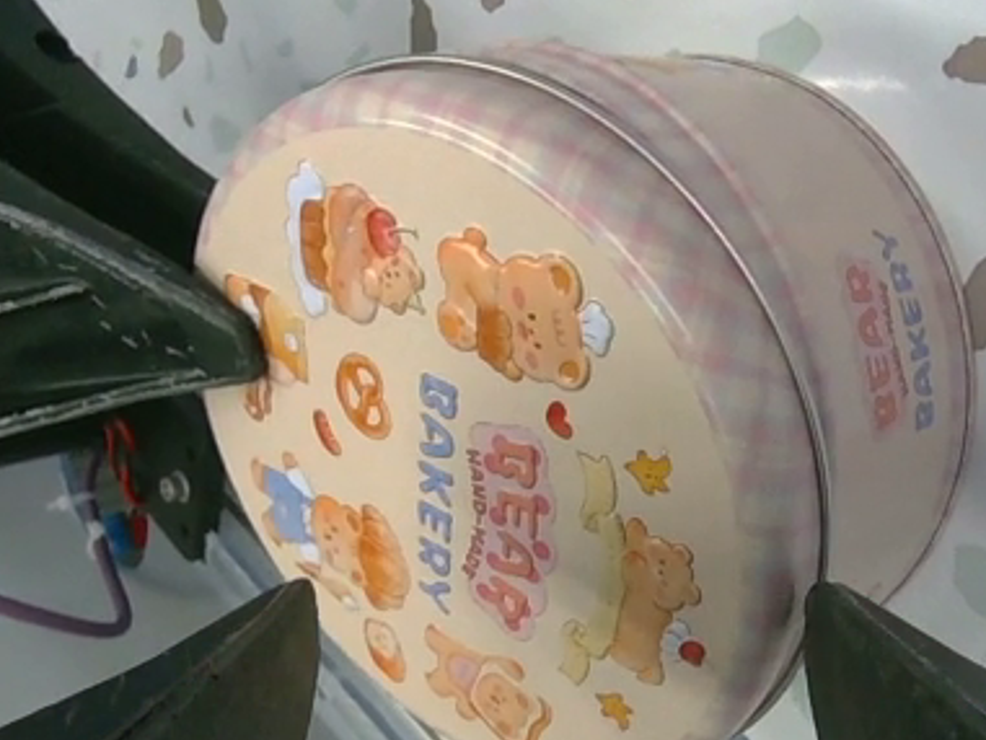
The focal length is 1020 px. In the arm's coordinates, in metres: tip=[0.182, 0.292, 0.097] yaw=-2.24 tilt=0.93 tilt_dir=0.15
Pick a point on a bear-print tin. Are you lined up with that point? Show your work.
Bear-print tin: at (544, 443)
Where the gripper would land if lowered vertically: (623, 583)
Gap right in the image ~ -0.012 m
Gap up in the image ~ 0.021 m
Image right, in the arm's axes = (cos(yaw), sin(yaw)) = (cos(-2.24), sin(-2.24)) = (-0.620, -0.784)
Image up, in the arm's axes = (-sin(yaw), cos(yaw)) = (0.784, -0.620)
Move = gap right * image right + gap up * image up = -0.012 * (-0.620, -0.784) + 0.021 * (0.784, -0.620) = (0.024, -0.004) m
Target = tip + move = (0.182, 0.292) + (0.024, -0.004) = (0.206, 0.288) m
Distance to move = sqrt(0.024**2 + (-0.004)**2) = 0.024 m
Lined up (within 0.02 m)? 0.024 >= 0.02, so no
